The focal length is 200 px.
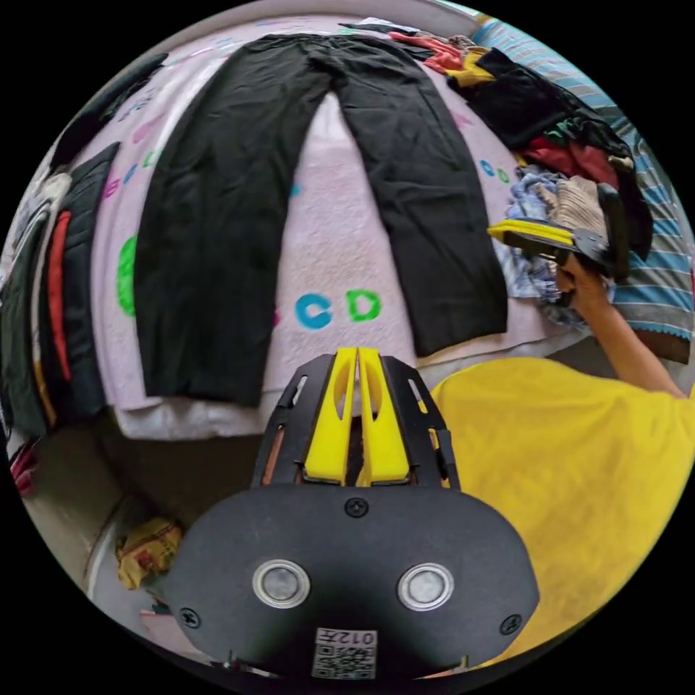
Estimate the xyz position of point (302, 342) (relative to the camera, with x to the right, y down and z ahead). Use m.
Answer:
(-0.060, -0.013, 0.245)

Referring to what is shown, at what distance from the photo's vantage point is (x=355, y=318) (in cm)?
25.6

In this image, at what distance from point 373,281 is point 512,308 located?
0.298m

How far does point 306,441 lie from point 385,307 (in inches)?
8.78

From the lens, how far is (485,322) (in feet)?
0.977

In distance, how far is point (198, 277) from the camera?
20.4cm

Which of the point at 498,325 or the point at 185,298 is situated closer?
the point at 185,298

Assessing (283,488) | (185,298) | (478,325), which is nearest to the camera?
(283,488)

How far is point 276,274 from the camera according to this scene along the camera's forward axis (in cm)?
22.9

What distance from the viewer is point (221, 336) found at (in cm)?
22.0

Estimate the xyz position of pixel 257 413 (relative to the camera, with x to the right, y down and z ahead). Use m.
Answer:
(-0.123, 0.078, 0.242)

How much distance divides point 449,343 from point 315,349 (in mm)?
195

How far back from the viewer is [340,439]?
73 millimetres

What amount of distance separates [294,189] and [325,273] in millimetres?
135

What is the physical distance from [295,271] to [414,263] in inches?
6.36

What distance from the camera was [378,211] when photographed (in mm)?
246

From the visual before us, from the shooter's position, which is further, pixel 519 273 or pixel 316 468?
pixel 519 273

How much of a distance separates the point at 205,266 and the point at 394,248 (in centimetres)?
25.0

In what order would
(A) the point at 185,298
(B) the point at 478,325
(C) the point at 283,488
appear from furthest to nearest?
(B) the point at 478,325 > (A) the point at 185,298 > (C) the point at 283,488

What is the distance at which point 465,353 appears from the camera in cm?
30.2

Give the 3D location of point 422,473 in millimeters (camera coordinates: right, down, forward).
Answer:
(24, 41, 60)

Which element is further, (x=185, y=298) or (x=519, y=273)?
(x=519, y=273)

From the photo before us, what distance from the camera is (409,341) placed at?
27.5 centimetres
